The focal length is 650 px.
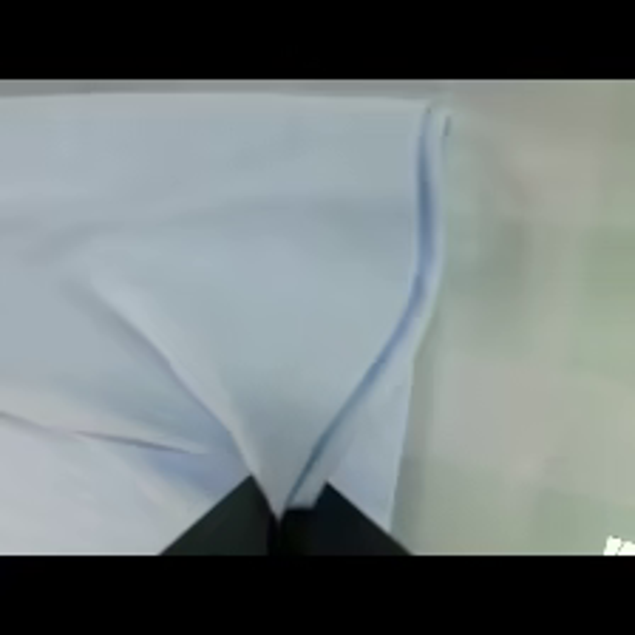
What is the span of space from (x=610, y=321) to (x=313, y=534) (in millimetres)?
107

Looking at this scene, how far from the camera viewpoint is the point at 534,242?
18.5 cm

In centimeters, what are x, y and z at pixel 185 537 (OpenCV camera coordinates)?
(-1.9, 3.9, 13.7)

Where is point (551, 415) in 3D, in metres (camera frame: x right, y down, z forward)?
(0.086, 0.020, 0.203)

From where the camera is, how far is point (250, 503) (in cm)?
15.8

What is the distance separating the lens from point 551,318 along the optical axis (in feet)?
0.628

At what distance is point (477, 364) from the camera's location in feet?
0.678

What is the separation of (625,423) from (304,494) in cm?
10.2

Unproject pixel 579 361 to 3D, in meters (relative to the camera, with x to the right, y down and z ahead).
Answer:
(0.090, 0.003, 0.193)

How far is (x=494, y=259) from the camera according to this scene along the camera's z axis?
191 mm

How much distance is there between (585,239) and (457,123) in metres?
0.047

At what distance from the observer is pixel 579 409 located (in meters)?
0.199

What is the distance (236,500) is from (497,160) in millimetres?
116

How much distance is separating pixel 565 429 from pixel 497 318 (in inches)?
1.64

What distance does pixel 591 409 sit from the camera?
0.198 metres

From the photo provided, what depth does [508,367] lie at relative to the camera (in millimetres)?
203

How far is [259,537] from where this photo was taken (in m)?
0.143

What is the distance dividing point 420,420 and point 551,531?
0.057 metres
